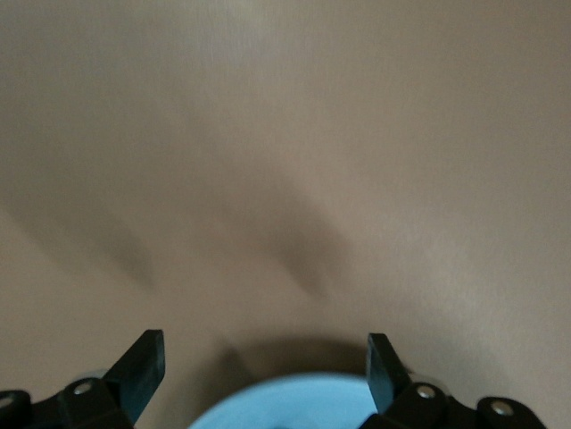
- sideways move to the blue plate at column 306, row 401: Right 2.0 cm.
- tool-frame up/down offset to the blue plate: Down 4.3 cm.
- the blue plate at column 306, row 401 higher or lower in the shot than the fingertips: Lower.
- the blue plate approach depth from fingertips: 2.6 cm.
